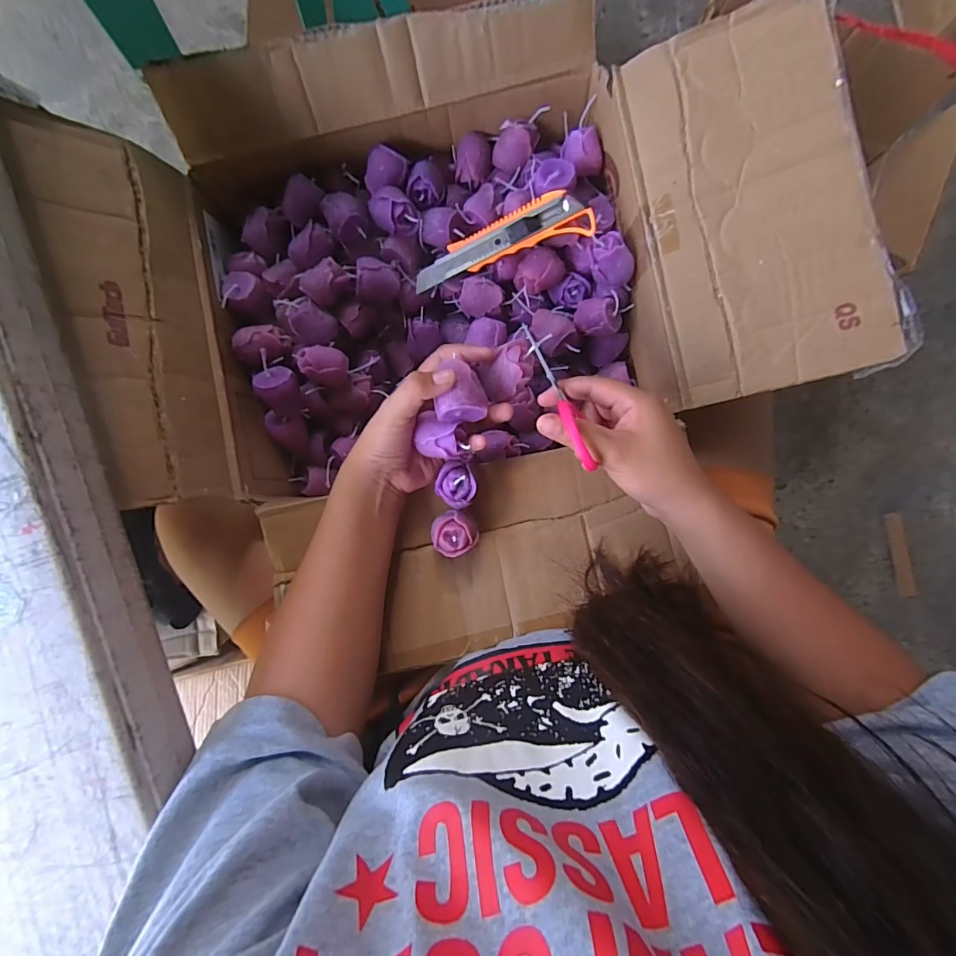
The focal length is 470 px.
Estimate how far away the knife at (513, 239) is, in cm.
43.0
